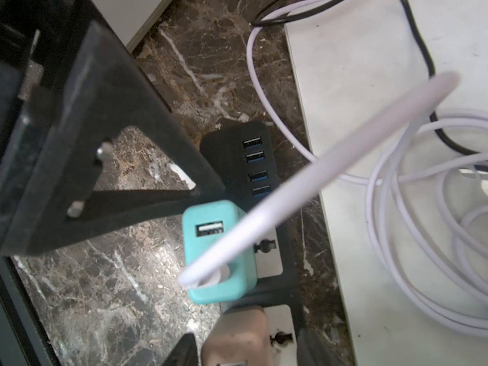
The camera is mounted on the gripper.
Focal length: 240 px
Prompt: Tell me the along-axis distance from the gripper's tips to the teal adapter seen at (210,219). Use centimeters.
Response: The teal adapter seen at (210,219) is 3.1 centimeters ahead.

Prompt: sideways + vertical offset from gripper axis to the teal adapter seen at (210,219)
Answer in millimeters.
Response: To center the teal adapter seen at (210,219) on the tool axis, the gripper moves 18 millimeters left and 36 millimeters up.

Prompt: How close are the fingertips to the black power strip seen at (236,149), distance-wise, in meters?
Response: Around 0.108 meters, I'd say.

